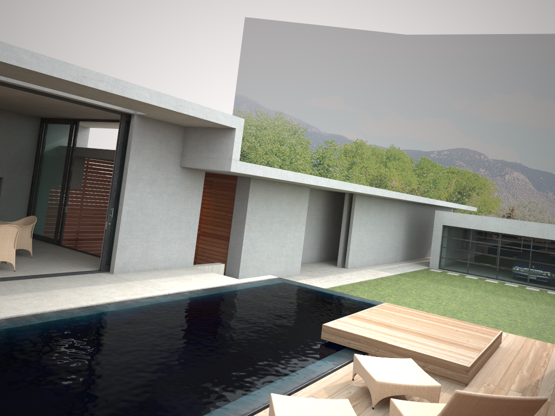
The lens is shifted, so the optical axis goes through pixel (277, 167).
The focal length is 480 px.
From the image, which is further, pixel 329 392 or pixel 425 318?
pixel 425 318

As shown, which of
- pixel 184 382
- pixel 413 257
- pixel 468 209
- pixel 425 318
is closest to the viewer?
pixel 184 382

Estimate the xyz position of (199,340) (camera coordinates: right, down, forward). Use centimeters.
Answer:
(-102, 226, 624)

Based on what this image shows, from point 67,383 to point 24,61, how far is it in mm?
4143

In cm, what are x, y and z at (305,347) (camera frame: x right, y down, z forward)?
(39, 245, 651)

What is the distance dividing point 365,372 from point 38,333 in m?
3.88

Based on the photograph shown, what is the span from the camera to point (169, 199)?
10738 mm

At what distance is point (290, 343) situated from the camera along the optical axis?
6608mm

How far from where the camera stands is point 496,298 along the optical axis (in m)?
16.3

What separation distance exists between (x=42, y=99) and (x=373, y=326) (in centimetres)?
741

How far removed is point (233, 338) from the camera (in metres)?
6.50

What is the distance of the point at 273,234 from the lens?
14.4m

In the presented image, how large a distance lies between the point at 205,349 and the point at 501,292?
15242 mm

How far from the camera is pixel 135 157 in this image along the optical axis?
32.4ft

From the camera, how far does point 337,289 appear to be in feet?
46.7

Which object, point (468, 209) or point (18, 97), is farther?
point (468, 209)

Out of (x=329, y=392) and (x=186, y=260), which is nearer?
(x=329, y=392)

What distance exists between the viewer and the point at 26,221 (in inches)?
408

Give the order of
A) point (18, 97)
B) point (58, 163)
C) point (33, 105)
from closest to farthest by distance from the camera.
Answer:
point (18, 97)
point (33, 105)
point (58, 163)

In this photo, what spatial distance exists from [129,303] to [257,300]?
2.38 metres

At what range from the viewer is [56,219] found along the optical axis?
12.2 metres

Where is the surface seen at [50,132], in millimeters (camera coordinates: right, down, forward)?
(-6066, -932, 12809)

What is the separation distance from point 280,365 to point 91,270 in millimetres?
5393
